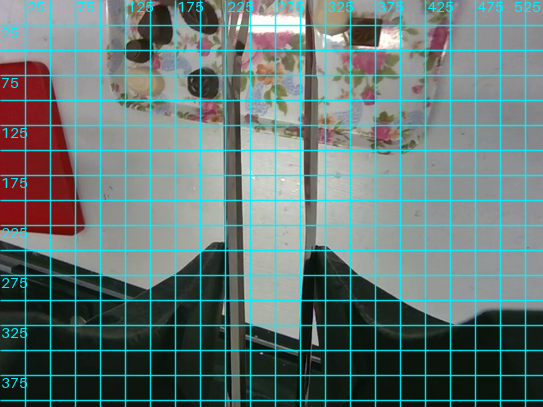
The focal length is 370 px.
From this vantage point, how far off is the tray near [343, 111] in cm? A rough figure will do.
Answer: 32
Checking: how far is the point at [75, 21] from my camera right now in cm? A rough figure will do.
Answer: 37
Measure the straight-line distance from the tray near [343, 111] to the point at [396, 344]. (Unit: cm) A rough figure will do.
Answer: 29
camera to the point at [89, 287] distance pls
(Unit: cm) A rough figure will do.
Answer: 48
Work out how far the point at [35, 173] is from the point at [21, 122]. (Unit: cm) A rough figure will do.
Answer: 6
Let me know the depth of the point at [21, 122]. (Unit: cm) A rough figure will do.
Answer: 43
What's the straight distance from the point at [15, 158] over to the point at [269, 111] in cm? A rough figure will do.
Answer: 33
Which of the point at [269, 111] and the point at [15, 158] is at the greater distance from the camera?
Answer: point at [15, 158]
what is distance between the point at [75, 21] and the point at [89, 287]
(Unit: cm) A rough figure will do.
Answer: 32
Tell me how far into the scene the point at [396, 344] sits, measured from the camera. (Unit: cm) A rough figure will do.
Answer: 5
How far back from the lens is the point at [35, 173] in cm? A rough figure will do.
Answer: 45
